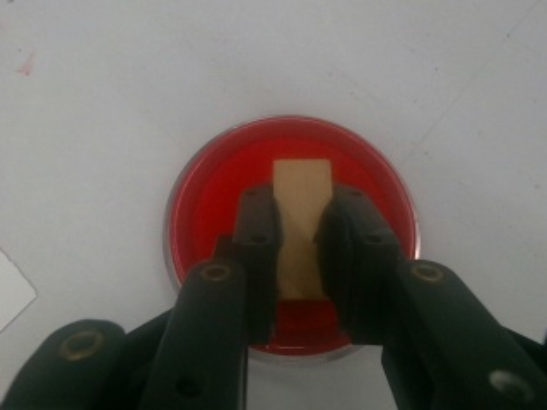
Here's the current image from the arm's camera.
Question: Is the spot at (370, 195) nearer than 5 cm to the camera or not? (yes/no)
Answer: No

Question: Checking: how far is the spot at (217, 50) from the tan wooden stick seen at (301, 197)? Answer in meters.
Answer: Approximately 0.090 m

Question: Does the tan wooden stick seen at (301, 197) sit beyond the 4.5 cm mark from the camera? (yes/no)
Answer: Yes

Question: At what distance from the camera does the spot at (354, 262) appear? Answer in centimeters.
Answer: Approximately 7.4 cm

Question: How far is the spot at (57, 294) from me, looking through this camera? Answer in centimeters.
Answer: Approximately 11.9 cm

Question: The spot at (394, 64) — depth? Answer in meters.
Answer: Approximately 0.153 m

